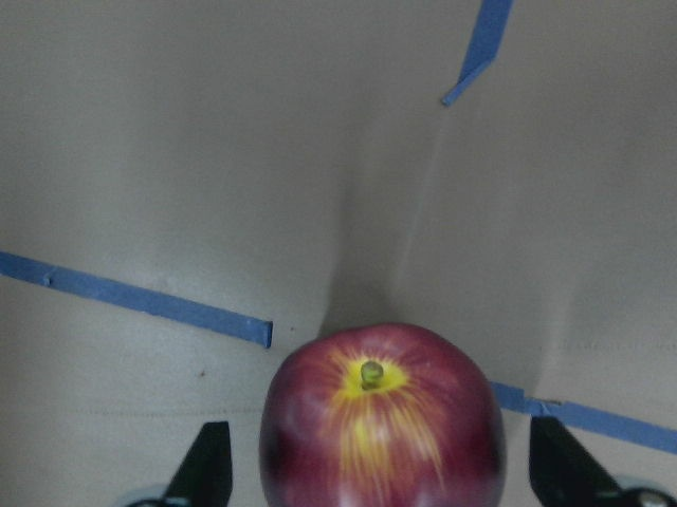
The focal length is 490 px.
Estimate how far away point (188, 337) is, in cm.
19.6
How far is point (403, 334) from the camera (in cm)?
15.6
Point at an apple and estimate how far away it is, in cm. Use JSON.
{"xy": [382, 416], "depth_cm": 12.8}
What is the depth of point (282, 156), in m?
0.178
